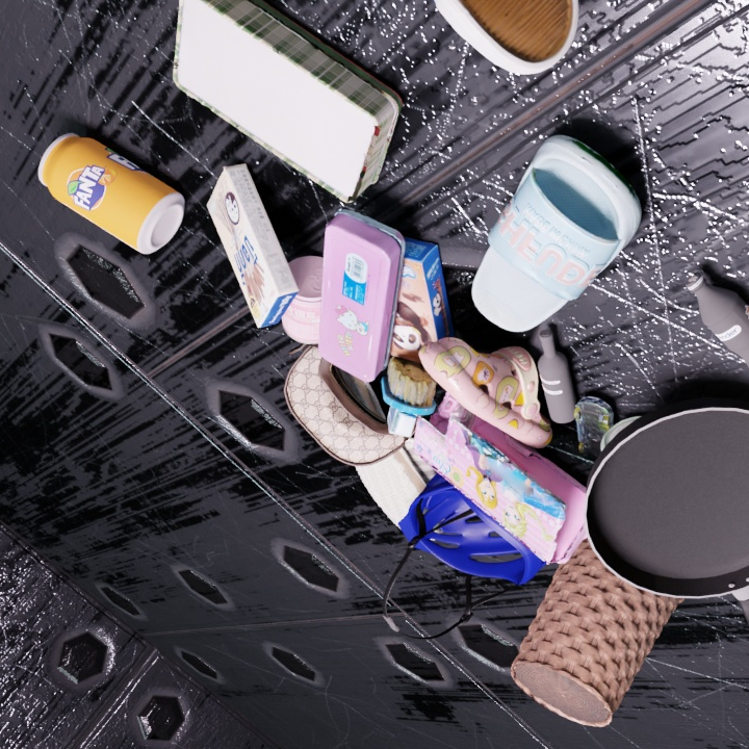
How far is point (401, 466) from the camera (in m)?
1.18
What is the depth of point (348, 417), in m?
1.07
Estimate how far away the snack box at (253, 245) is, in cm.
99.0
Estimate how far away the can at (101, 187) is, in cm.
105.8
